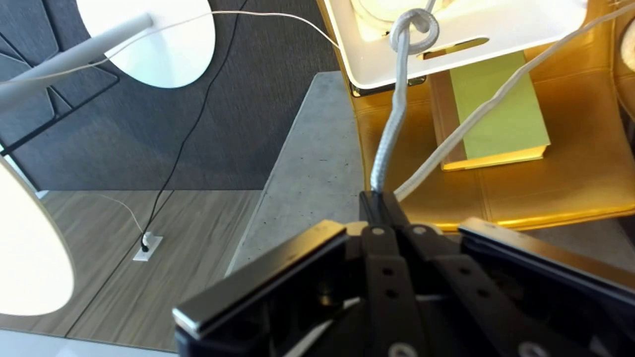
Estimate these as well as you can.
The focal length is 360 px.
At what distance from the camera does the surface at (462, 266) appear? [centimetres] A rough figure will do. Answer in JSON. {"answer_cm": 10}
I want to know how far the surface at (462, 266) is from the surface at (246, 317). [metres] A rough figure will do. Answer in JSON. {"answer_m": 0.06}
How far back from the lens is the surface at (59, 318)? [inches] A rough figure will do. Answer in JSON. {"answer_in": 58}
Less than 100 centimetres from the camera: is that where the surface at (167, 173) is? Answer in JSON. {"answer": false}
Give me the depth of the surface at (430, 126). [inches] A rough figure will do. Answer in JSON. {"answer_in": 25}
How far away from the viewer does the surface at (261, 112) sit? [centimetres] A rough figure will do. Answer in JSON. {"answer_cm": 158}
